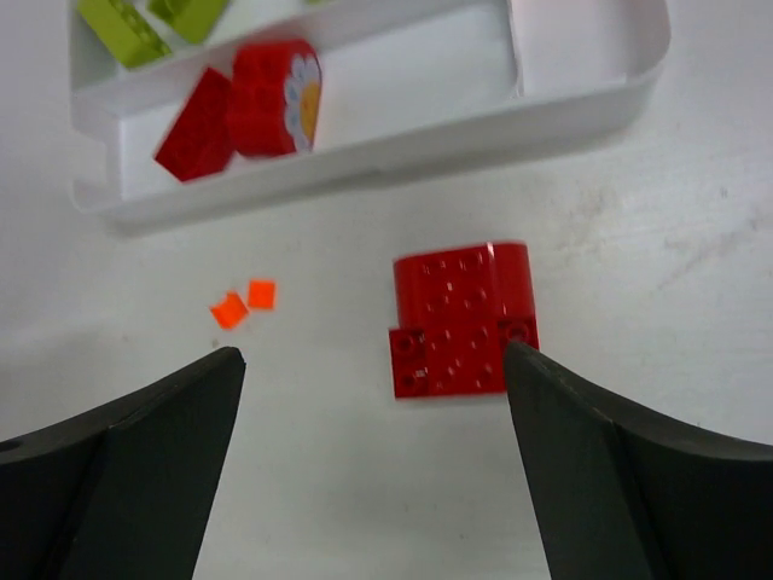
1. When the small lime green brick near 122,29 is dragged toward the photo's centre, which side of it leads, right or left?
right
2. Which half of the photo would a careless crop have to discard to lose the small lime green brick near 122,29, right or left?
left
